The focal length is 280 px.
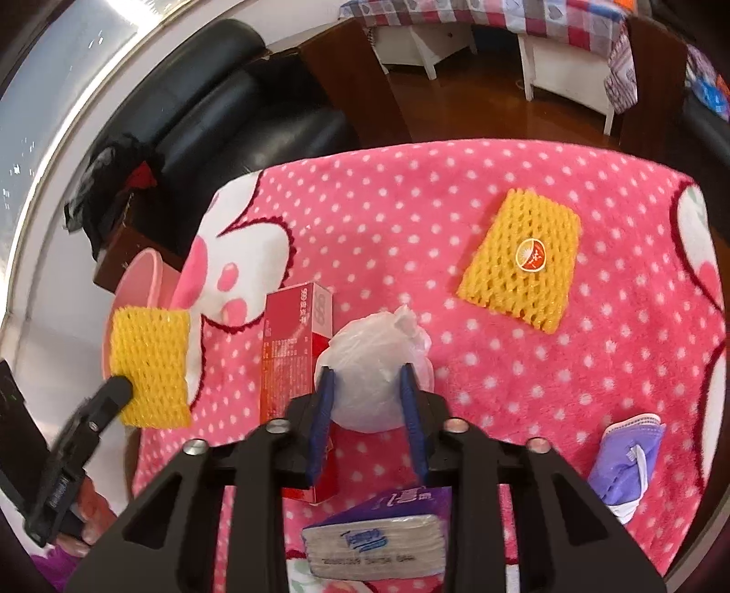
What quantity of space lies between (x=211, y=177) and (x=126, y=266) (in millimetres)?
403

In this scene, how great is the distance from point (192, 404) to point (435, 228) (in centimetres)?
26.2

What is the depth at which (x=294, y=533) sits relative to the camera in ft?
0.463

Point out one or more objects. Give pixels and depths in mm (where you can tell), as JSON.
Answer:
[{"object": "white balled plastic bag", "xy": [369, 356], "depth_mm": 124}, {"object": "red carton", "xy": [292, 337], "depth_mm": 168}, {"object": "pink bin", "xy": [146, 278], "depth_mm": 369}, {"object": "purple face mask", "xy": [629, 461]}, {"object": "tissue pack", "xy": [374, 543]}]

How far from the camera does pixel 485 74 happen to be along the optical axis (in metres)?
0.950

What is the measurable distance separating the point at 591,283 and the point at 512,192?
7.4 cm

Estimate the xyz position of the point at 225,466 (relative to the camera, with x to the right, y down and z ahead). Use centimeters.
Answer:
(-4.1, 4.8, 6.4)

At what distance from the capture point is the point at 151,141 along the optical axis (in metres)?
0.673

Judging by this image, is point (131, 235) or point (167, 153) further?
point (167, 153)

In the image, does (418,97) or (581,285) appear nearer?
(581,285)

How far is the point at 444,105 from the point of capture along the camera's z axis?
0.953 metres

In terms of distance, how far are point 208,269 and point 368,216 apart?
18.7 cm

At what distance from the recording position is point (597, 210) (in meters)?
0.127

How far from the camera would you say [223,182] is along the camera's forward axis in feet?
2.207

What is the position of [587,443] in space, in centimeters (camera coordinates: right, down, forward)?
(11.9, 7.7, 10.0)

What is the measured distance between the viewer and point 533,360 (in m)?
0.131

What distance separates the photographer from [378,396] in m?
0.123

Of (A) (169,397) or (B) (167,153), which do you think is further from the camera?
(B) (167,153)
